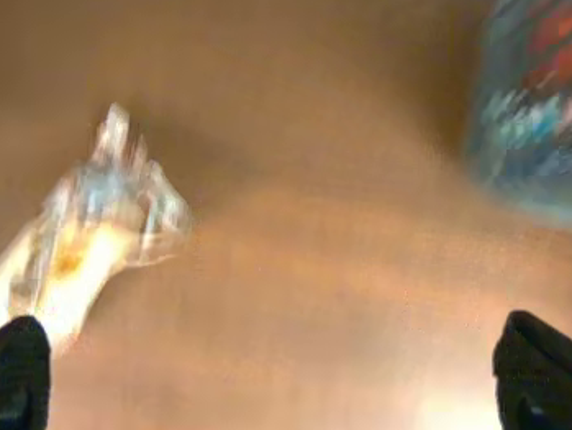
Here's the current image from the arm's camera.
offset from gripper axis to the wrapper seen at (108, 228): left: 0.14 m and down: 0.15 m
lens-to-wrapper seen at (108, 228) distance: 0.39 m
